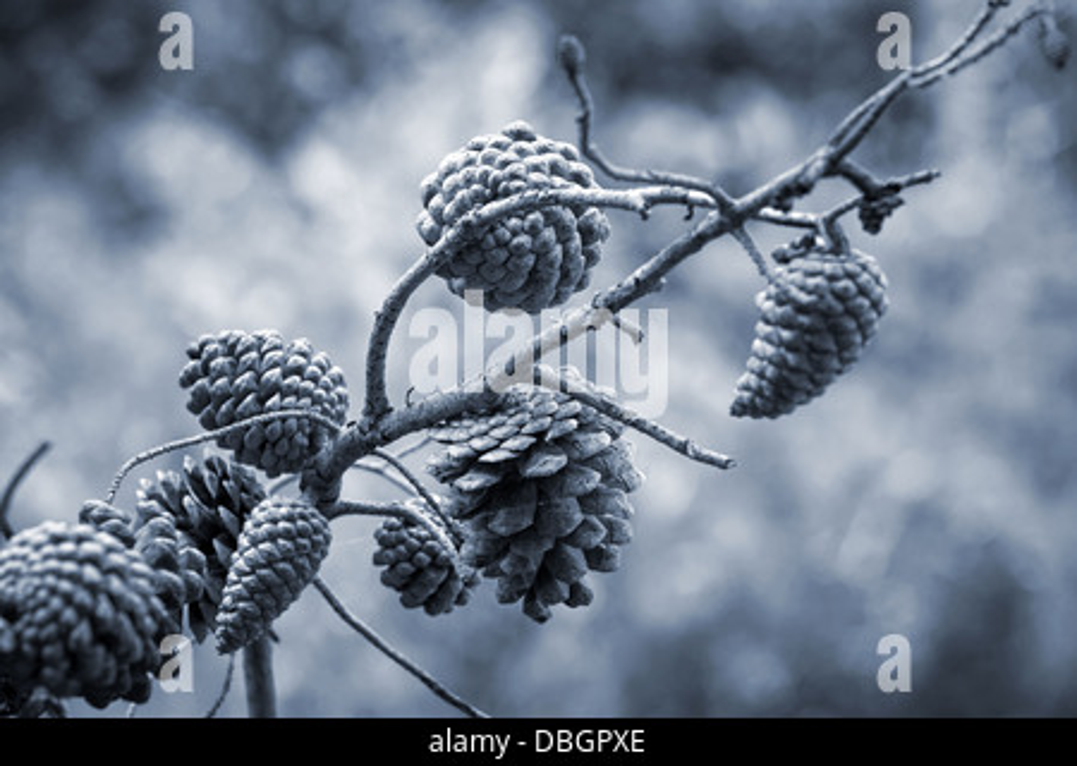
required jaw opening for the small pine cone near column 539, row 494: 6.0 centimeters
